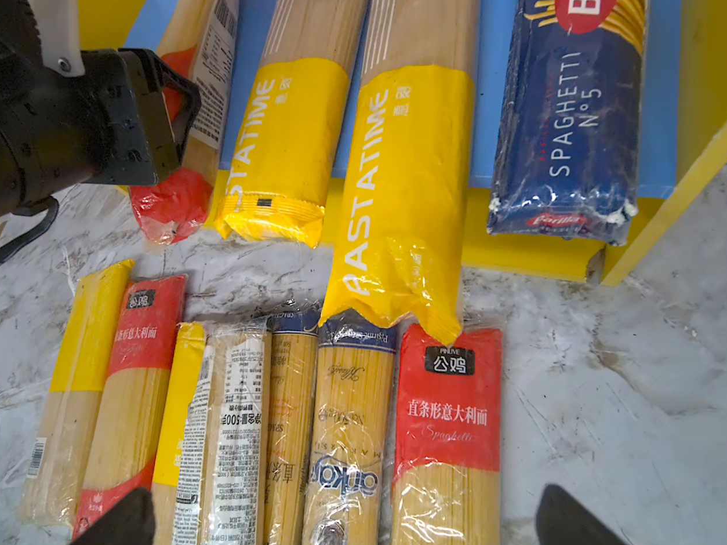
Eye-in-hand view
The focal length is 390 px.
Prompt: Please estimate how far the dark blue pack seen at [565, 163] lies from the yellow PASTATIME bag seen at [399, 242]. Use millimeters.
Response: Approximately 86 millimetres.

Prompt: Set the gripper width for the yellow PASTATIME bag seen at [399, 242]: how wide is it (millimeters)?
Response: Around 71 millimetres across.

Prompt: How far away does the yellow PASTATIME bag seen at [399, 242] sit from the point where this was shot (millimeters)?
Response: Its depth is about 207 millimetres.

